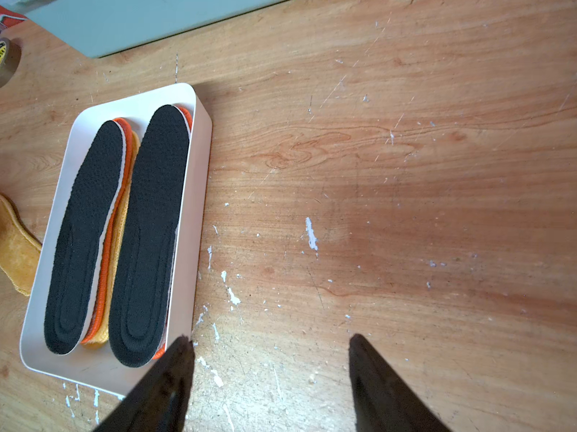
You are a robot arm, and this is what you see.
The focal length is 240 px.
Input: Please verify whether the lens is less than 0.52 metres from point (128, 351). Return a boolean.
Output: true
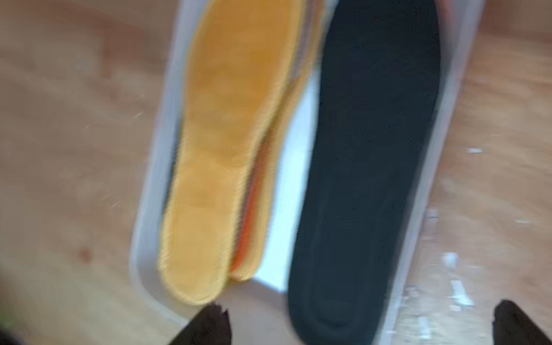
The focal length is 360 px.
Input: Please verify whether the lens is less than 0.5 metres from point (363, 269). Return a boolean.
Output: true
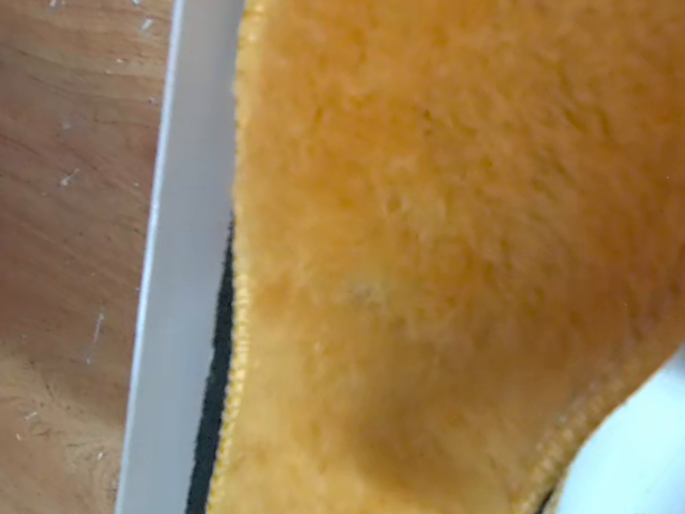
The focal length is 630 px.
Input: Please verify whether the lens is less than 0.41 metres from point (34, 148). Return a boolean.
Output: true
